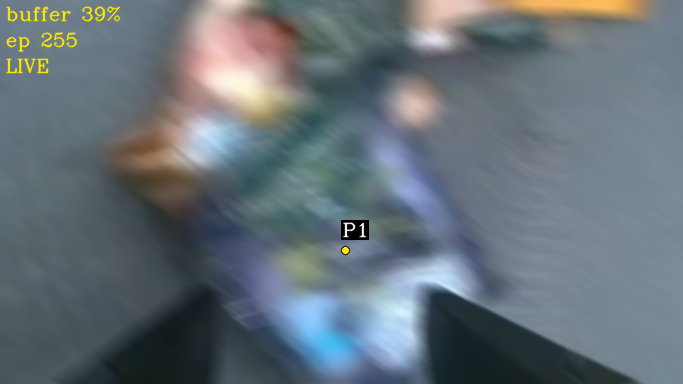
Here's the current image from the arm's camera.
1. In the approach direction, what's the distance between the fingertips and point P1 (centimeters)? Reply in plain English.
Still 2.5 centimetres.
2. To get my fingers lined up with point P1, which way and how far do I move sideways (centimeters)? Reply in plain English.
About 0.7 centimetres right.
